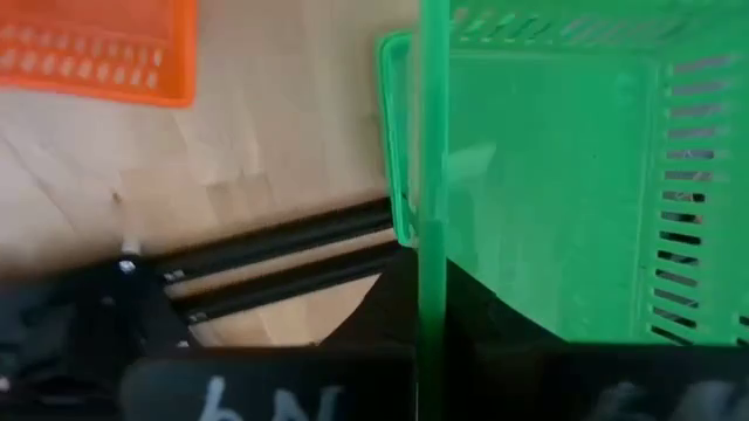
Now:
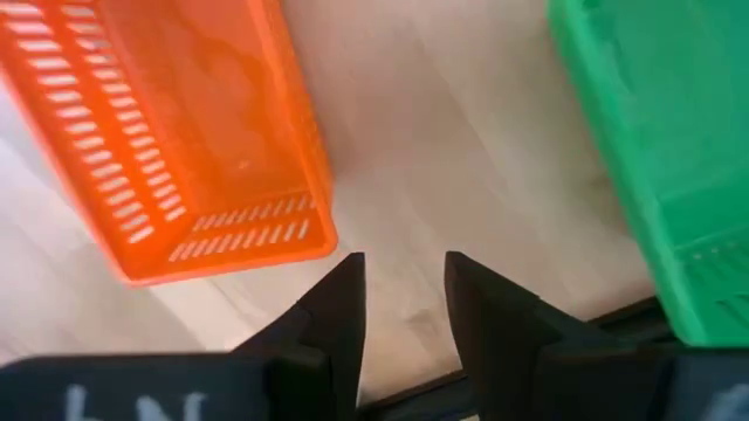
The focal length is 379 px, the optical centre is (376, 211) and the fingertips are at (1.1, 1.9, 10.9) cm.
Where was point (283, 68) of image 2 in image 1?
out of view
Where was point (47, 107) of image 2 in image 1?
out of view
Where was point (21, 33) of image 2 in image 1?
out of view
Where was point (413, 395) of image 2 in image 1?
[193, 251]
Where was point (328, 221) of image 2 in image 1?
[191, 80]
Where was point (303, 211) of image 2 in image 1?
[155, 63]
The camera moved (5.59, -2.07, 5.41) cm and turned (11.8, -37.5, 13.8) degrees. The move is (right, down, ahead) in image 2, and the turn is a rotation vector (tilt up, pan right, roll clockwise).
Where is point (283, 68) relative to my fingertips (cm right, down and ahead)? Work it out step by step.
Match in image 1: out of view, so can't triangulate
Estimated depth ≈ 15.7 cm
Right of the camera = (x - centre x) * depth / focal length = (283 - 376) * 15.7 / 379 = -3.9 cm
Down from the camera = (y - centre y) * depth / focal length = (68 - 211) * 15.7 / 379 = -5.9 cm
From the fingertips = (right, down, depth) - fingertips = (-3.9, -5.9, 15.7) - (1.1, 1.9, 10.9) = (-5.0, -7.8, 4.8) cm
If I closed now, would that point be between the fingertips? no
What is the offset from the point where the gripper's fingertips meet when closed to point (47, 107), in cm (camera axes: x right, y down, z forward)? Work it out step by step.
Match in image 1: out of view, so can't triangulate
Estimated depth ≈ 16.4 cm
Right of the camera ≈ -14.4 cm
Down from the camera ≈ -4.6 cm
From the fingertips = (right, down, depth) - fingertips = (-14.4, -4.6, 16.4) - (1.1, 1.9, 10.9) = (-15.5, -6.5, 5.5) cm
If I closed now, would that point be between the fingertips? no
